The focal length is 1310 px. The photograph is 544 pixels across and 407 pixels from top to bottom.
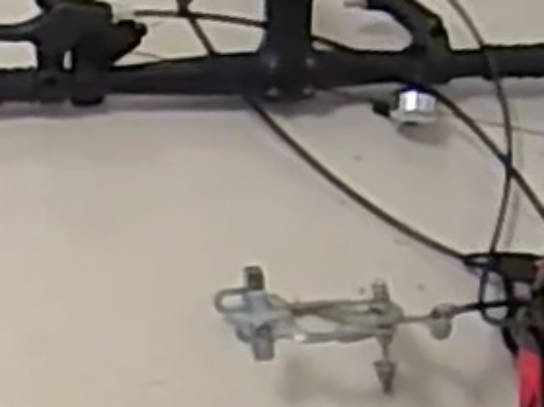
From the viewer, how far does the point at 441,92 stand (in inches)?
37.67

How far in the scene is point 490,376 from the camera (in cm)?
84.8

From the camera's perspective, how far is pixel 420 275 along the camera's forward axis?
2.868 ft

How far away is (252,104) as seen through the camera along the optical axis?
37.42 inches

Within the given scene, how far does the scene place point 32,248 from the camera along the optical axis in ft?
2.893

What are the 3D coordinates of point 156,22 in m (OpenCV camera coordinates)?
(-0.080, -0.126, 0.907)

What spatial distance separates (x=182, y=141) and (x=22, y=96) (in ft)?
0.395

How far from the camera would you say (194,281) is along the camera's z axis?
0.862 metres

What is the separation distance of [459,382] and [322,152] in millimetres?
186

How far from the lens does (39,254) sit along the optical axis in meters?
0.878

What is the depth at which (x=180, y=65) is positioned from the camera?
0.931 meters

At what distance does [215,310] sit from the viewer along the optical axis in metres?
0.848

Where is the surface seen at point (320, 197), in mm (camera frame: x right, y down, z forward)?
(33, -4, 902)

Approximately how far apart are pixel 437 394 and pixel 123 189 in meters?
0.254

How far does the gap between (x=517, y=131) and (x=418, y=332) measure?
205mm

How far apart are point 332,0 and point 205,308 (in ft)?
0.903

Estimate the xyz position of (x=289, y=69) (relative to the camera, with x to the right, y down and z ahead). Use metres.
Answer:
(0.012, -0.096, 0.940)

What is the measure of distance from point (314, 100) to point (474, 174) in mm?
124
